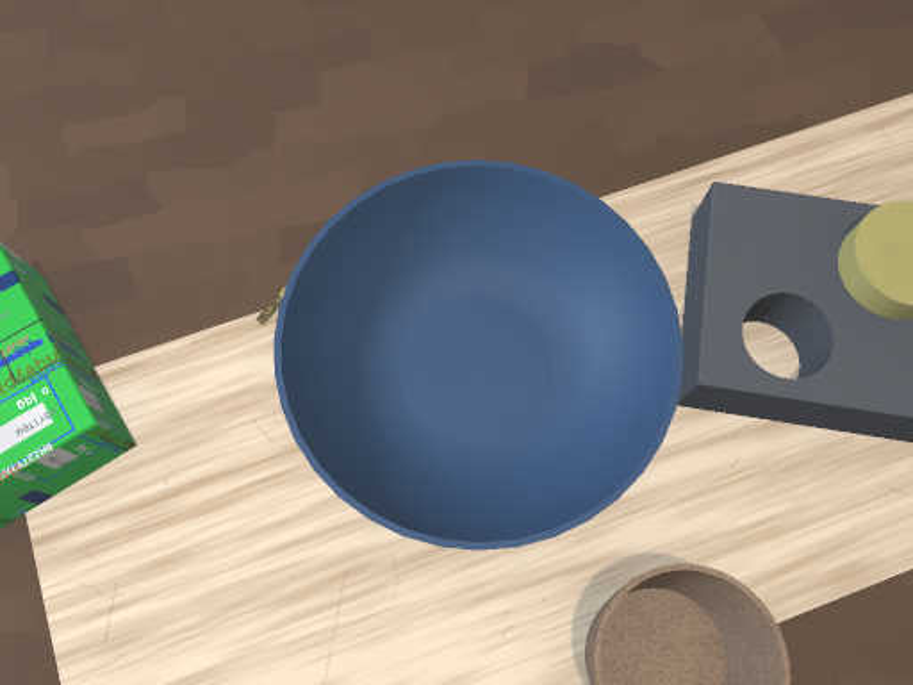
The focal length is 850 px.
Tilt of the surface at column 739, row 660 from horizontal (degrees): 84
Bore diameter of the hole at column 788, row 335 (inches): 1.5
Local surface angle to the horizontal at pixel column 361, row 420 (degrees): 38
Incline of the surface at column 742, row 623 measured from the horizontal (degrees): 85
